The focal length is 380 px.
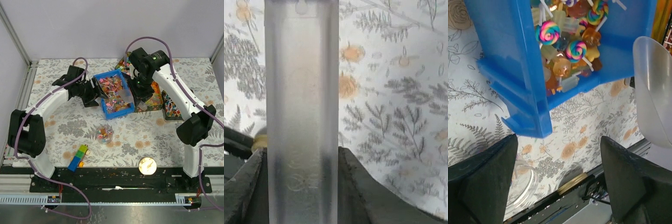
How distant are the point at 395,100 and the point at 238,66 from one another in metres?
0.160

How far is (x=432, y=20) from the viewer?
1.059ft

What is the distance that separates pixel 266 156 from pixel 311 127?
19 mm

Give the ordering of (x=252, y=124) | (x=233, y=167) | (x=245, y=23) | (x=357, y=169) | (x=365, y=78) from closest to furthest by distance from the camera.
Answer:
(x=357, y=169), (x=245, y=23), (x=365, y=78), (x=252, y=124), (x=233, y=167)

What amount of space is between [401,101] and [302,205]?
0.263 metres

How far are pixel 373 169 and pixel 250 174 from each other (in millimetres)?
347

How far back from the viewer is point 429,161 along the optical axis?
42.7 centimetres

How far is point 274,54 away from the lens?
119 millimetres

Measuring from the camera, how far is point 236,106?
39.8cm

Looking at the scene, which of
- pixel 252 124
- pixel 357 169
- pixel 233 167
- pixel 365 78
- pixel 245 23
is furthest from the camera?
pixel 233 167

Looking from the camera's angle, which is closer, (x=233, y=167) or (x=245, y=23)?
(x=245, y=23)

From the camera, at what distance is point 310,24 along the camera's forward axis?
11.7 centimetres

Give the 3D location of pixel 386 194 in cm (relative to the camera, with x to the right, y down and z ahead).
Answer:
(1.2, 2.1, 9.5)

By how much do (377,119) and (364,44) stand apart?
9.0 cm

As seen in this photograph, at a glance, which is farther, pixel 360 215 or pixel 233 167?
pixel 233 167

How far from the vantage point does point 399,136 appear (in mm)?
407

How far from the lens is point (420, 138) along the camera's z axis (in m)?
0.407

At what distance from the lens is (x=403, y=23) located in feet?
1.069

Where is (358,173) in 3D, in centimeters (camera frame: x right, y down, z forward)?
(0.6, 1.8, 11.1)

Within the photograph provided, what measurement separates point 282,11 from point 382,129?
299mm

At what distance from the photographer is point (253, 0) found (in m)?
0.320

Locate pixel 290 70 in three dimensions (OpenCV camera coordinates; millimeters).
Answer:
(-15, -13, 120)

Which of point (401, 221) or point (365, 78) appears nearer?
point (401, 221)
